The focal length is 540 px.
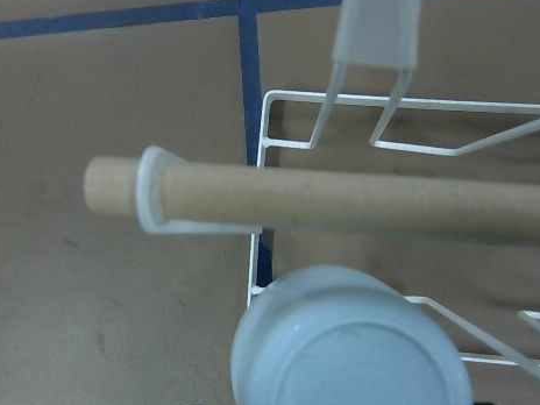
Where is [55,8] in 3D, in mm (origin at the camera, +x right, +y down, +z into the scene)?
(-122, -110, 319)

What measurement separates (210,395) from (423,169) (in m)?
0.17

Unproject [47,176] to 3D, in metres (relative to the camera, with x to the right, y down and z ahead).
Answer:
(-0.126, -0.015, 0.313)

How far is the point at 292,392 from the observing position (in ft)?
0.45

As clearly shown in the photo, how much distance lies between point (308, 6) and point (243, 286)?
0.513 ft

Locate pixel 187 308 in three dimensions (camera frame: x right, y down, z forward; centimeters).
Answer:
(-4.5, 5.8, 29.5)

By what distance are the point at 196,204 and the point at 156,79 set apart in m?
0.21

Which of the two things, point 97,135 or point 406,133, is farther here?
point 97,135

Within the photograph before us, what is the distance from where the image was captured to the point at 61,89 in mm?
315

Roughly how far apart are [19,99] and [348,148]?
0.624 feet

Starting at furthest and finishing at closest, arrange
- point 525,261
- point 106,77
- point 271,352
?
point 106,77, point 525,261, point 271,352

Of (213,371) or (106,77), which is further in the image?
(106,77)

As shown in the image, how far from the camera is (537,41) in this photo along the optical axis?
27.7 cm

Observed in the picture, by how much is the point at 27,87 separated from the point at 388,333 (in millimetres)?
268

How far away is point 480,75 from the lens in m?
0.28

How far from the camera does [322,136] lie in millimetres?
291

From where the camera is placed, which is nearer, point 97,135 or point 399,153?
point 399,153

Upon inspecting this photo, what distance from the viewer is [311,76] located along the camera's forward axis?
0.965 ft

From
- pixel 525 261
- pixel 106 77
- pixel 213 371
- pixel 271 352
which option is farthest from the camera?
pixel 106 77

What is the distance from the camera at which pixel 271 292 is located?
179mm

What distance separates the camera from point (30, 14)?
1.053ft

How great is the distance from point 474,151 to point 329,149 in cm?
7.5

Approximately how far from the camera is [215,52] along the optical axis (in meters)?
0.30
